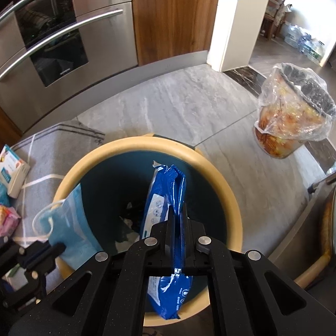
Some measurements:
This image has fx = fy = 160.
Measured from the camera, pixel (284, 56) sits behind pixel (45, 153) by 81 centimetres.
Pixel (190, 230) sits 9 centimetres from the camera.
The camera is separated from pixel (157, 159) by 24 centimetres.
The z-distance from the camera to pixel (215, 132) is 57 centimetres.
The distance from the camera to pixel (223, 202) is 20 centimetres.
